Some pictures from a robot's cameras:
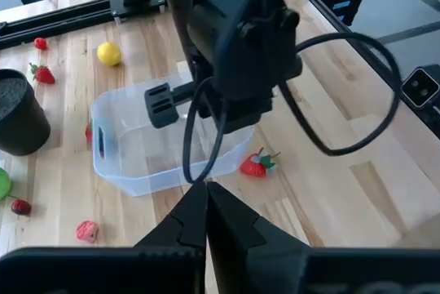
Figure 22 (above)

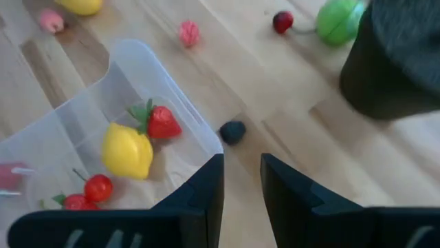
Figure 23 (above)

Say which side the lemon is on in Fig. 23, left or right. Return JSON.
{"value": "left"}
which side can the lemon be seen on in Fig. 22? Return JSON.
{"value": "left"}
